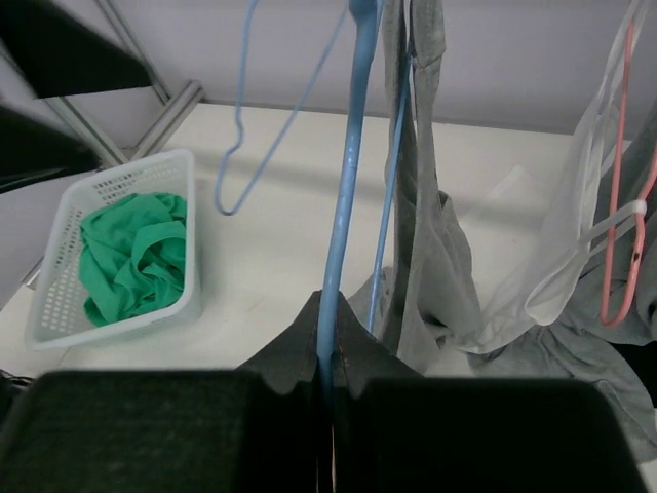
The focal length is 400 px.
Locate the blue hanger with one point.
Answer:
(344, 205)

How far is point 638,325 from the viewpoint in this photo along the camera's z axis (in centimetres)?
46.5

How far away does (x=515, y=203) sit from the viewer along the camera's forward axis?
0.65 meters

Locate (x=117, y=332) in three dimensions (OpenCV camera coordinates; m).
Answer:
(-0.295, 0.112, 0.553)

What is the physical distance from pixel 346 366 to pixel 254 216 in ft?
2.29

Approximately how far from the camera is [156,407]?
1.26 inches

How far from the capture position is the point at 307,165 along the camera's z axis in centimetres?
80.3

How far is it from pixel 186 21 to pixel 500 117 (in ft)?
2.25

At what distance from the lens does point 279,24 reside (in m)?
0.78

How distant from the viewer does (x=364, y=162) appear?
0.77 meters

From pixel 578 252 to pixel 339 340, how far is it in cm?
31.4

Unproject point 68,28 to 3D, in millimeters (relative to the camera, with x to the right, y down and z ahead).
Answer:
(-144, -123, 219)

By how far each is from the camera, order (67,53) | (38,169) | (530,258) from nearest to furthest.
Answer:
(38,169) < (67,53) < (530,258)

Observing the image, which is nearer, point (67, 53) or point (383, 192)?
point (67, 53)

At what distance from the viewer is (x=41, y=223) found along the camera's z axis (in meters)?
0.85

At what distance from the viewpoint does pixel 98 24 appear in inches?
34.66

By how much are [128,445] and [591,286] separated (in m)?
0.59
